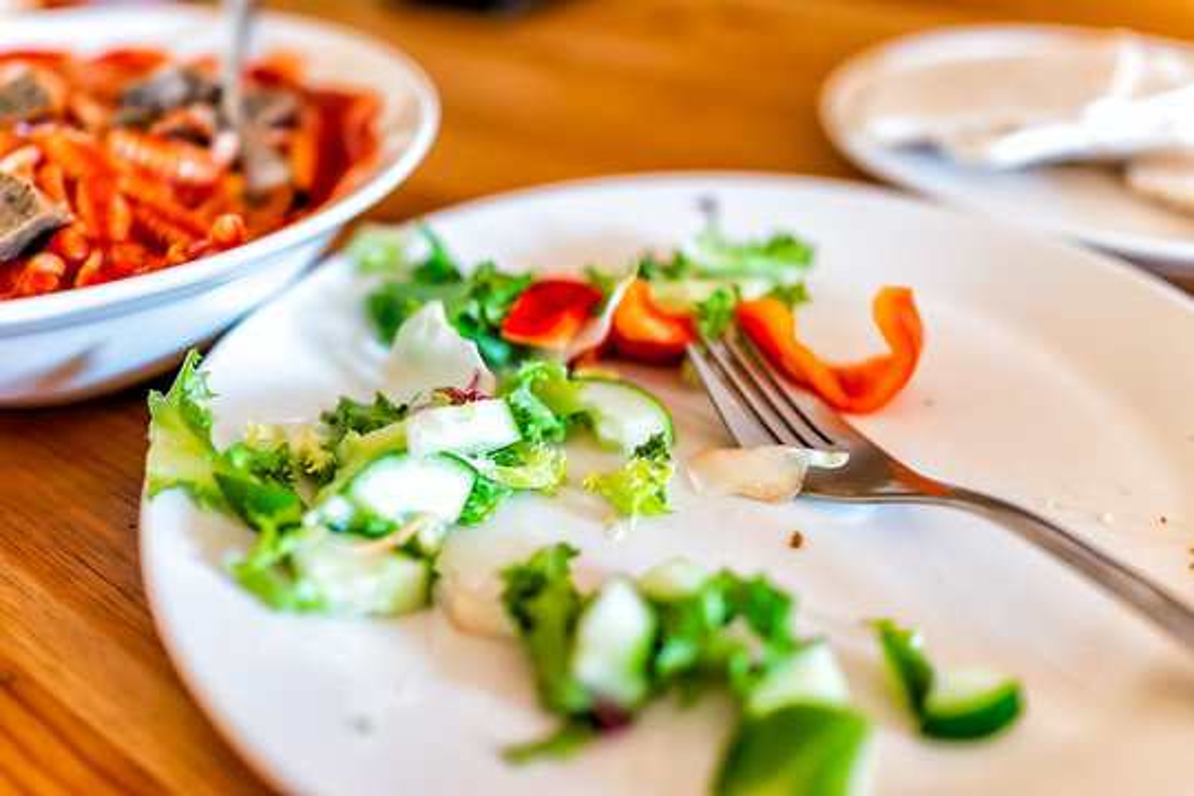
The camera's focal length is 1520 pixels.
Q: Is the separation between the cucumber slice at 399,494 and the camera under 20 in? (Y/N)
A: Y
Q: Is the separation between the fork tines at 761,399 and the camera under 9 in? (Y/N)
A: N
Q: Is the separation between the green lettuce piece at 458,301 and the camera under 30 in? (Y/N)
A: Y
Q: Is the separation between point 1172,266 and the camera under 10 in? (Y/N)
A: N
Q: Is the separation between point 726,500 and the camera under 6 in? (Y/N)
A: N
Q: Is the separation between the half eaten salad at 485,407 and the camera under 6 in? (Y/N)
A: N
